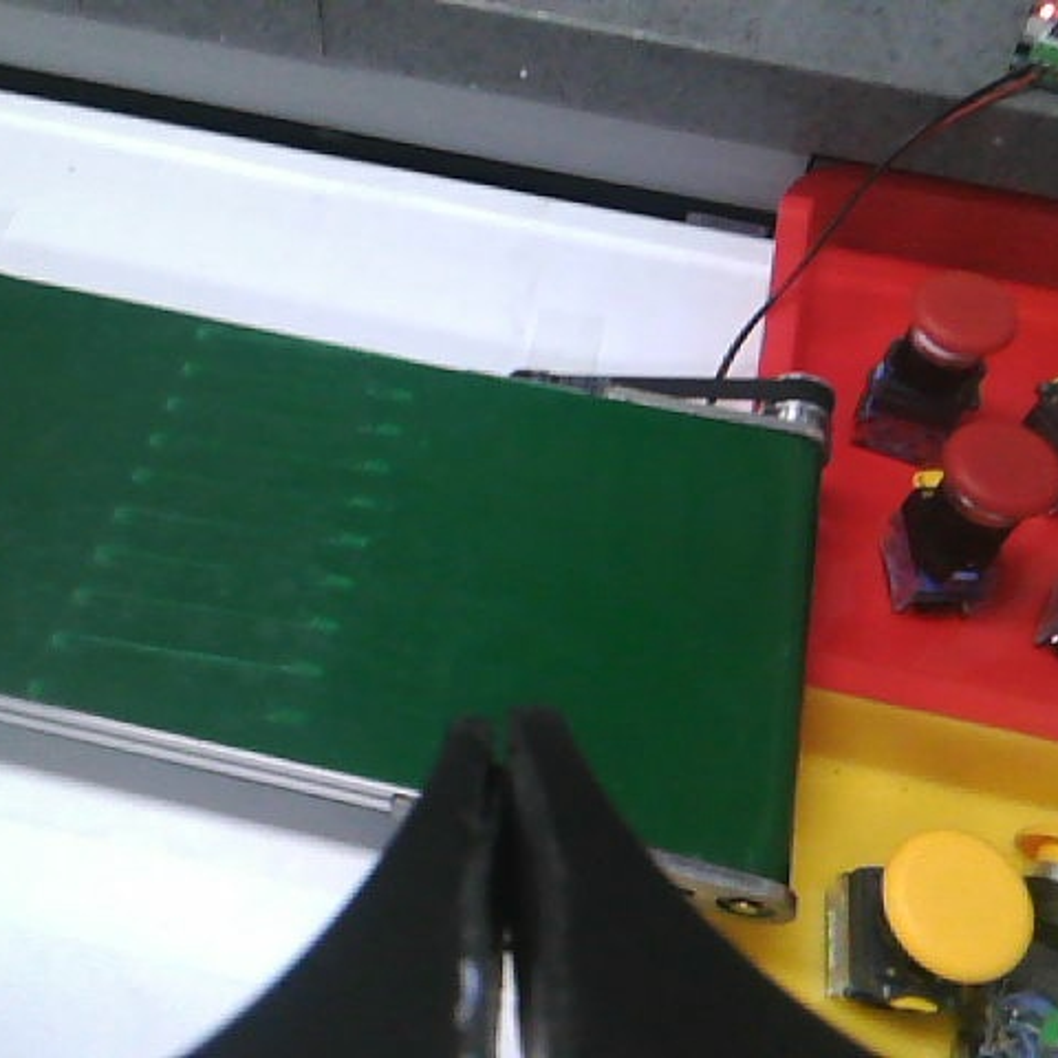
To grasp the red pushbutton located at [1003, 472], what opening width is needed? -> Just about 3.5 centimeters.
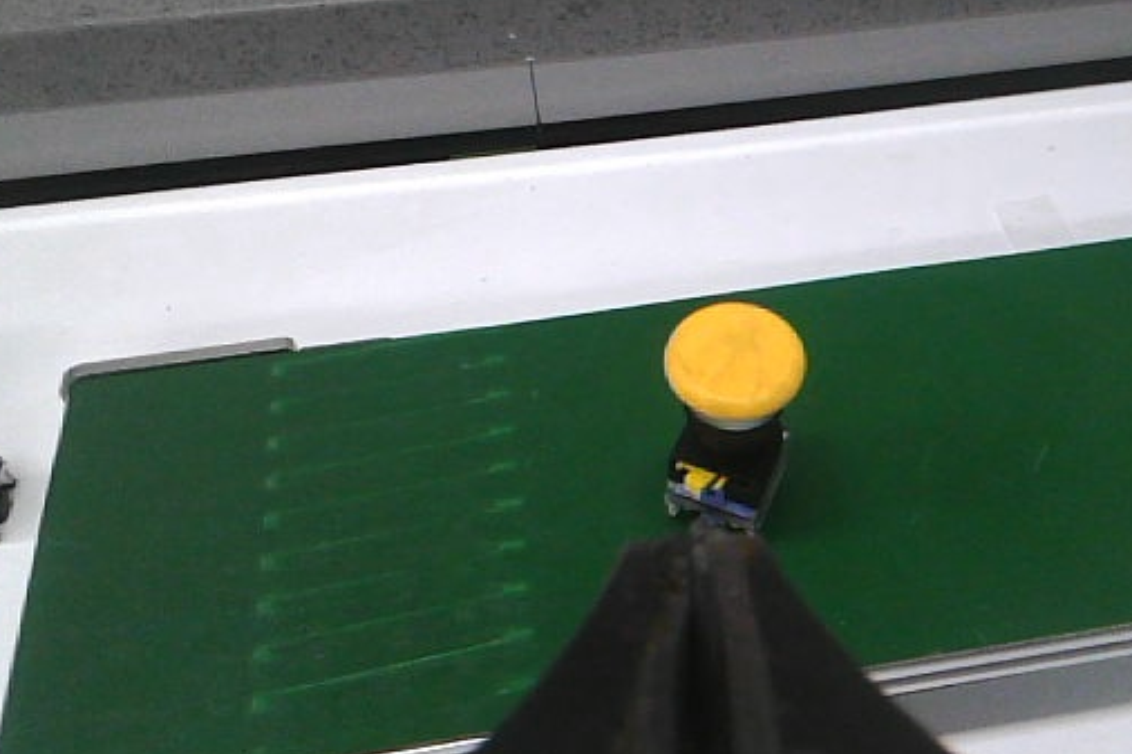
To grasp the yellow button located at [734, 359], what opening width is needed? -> Just about 3.8 centimeters.
